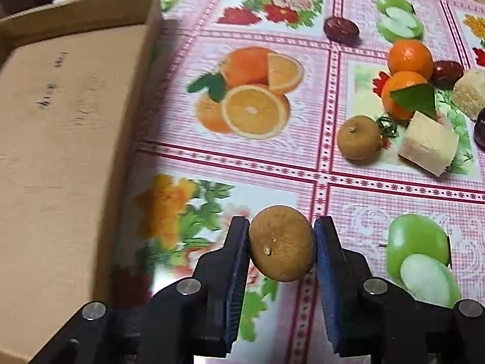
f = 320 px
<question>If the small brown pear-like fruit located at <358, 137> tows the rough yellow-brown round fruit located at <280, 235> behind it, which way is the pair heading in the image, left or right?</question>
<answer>right</answer>
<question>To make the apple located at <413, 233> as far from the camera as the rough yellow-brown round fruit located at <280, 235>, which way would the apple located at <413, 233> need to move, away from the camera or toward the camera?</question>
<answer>toward the camera</answer>
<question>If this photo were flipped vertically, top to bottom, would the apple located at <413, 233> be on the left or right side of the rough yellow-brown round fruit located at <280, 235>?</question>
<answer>right</answer>
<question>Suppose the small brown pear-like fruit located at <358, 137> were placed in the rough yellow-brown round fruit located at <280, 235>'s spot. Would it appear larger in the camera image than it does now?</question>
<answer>yes</answer>
